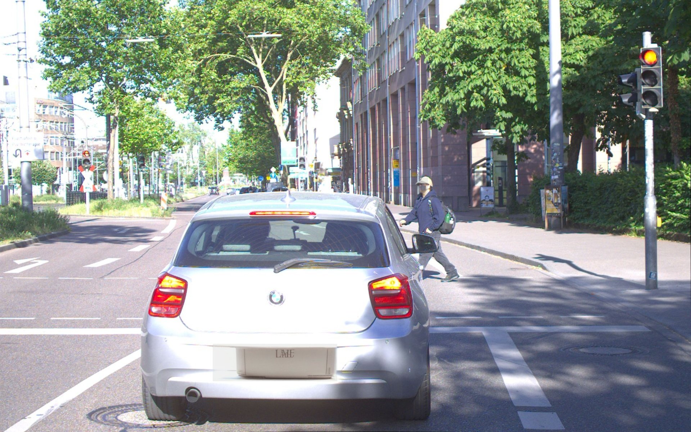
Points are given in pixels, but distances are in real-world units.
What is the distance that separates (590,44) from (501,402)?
101 ft

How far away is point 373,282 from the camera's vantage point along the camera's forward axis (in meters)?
7.01

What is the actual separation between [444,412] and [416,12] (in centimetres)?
6661

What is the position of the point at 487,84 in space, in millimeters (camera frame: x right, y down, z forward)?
(4396, -3848, 37612)

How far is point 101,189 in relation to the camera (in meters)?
58.9

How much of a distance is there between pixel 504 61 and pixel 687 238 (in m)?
12.0

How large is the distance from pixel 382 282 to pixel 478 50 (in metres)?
34.1

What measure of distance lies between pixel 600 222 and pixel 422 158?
3946 centimetres

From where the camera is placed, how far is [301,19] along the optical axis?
3078 inches

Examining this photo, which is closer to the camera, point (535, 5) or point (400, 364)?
point (400, 364)

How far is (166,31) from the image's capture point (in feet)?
201

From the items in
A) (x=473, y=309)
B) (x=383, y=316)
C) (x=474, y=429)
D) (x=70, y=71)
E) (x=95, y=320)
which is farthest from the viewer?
(x=70, y=71)

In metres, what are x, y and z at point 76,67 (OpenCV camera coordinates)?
(-13.81, -7.38, 63.75)

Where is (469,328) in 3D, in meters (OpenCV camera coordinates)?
(1.31, 1.21, 12.78)

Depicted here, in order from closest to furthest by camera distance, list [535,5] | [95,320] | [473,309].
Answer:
[95,320]
[473,309]
[535,5]

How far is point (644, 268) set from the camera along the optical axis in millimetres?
20688

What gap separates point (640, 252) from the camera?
23626 millimetres

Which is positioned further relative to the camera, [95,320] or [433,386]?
[95,320]

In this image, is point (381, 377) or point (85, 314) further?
point (85, 314)

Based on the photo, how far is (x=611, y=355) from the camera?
10.8 m

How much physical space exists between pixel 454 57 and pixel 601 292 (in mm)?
21643

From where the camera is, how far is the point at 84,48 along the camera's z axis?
6056 centimetres

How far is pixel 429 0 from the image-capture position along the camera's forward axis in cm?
6715
